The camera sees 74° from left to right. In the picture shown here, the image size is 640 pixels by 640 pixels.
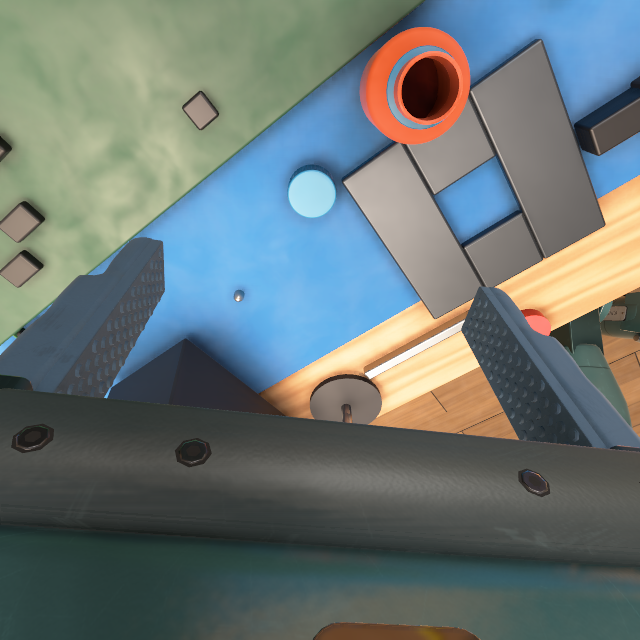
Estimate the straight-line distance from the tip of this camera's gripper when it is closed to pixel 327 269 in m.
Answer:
0.17

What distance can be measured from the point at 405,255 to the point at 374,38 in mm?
134

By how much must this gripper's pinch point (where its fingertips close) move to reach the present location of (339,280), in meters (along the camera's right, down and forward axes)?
(0.014, -0.019, 0.171)

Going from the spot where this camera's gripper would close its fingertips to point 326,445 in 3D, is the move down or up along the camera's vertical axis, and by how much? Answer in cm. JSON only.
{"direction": "down", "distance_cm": 3.0}

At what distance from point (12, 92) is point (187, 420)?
0.27 metres

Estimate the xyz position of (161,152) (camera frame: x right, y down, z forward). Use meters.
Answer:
(-0.097, -0.102, 0.257)

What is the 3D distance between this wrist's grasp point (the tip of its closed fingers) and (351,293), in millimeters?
180

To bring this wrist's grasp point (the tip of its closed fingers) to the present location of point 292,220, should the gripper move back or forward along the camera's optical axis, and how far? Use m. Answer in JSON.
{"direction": "forward", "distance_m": 0.144}

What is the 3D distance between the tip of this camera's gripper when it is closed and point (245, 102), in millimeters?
152

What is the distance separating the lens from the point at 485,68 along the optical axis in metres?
0.25

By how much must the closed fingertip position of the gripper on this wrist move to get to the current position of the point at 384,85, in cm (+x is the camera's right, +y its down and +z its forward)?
(2.7, -9.2, 3.5)

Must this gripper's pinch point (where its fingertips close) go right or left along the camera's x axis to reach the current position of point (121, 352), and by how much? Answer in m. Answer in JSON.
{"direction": "left", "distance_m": 0.054}

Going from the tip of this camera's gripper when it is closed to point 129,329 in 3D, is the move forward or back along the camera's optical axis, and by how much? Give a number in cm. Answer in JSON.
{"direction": "back", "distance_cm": 3.4}

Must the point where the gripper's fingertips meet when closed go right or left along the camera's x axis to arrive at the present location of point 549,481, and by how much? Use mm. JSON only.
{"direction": "right", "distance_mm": 34}

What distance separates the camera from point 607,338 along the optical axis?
1.30 meters

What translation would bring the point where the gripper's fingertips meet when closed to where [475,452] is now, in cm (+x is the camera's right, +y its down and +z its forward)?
(2.3, 3.2, -8.5)

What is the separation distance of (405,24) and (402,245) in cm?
13.0

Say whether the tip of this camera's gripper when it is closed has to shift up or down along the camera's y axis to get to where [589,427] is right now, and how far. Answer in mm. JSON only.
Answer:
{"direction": "down", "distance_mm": 36}

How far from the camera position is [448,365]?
0.38 meters

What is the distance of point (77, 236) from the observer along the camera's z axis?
0.28m
